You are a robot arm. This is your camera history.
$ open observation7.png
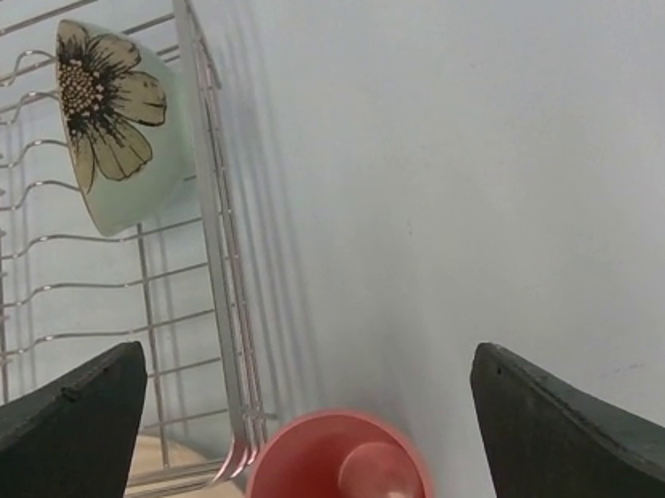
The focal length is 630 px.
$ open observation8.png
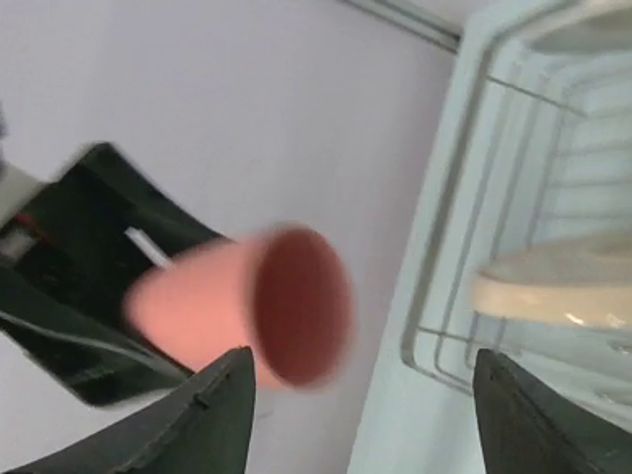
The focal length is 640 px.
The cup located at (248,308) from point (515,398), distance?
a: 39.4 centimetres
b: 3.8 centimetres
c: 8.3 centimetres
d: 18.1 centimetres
d

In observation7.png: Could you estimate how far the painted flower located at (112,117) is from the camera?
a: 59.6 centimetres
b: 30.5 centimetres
b

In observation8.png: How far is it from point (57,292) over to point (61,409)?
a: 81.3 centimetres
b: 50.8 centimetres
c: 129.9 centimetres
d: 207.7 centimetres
b

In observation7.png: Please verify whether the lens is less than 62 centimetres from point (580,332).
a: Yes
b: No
a

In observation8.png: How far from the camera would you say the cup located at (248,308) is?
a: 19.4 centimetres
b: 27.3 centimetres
b

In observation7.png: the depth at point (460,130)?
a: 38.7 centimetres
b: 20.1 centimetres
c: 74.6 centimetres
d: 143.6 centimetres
a

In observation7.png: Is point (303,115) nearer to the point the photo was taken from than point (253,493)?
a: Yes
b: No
b

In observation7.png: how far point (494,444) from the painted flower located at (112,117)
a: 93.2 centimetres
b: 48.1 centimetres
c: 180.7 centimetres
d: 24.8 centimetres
d

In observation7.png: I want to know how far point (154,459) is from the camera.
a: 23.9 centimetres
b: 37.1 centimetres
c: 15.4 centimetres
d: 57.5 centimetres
b

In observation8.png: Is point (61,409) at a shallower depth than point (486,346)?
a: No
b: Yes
a

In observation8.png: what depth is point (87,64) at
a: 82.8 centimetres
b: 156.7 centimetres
a

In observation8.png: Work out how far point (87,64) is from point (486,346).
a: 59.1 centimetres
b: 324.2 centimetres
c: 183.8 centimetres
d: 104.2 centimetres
a

